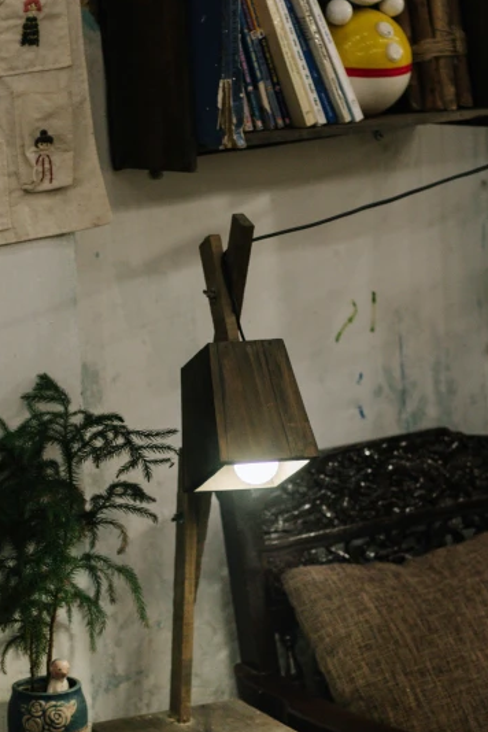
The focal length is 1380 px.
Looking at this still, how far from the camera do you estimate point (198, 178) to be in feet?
9.28

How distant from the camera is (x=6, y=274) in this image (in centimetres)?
247

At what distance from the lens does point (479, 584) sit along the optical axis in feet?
9.20

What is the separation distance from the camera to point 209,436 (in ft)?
7.18

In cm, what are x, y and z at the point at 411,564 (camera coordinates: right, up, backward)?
(35, -41, -285)

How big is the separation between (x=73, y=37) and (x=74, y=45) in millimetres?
14

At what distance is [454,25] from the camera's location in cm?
293

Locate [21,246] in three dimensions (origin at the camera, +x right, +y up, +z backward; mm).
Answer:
(-399, 215, -2484)

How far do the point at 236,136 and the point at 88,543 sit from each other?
2.70 ft

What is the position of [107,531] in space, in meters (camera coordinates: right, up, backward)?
(-0.27, -0.33, -2.73)

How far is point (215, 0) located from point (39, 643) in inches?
45.3

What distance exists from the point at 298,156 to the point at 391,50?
0.33 meters

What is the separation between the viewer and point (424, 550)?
117 inches

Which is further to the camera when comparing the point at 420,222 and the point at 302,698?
the point at 420,222

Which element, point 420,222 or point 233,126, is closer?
point 233,126

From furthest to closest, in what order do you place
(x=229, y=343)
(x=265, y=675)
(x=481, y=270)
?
(x=481, y=270) > (x=265, y=675) > (x=229, y=343)

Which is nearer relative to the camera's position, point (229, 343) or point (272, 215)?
point (229, 343)

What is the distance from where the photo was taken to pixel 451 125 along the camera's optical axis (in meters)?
3.21

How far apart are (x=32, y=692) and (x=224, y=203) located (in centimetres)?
110

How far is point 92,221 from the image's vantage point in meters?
2.53

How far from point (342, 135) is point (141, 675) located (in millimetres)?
1159

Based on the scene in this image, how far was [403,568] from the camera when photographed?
2.82 metres

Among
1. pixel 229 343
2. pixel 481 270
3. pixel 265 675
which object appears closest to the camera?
pixel 229 343
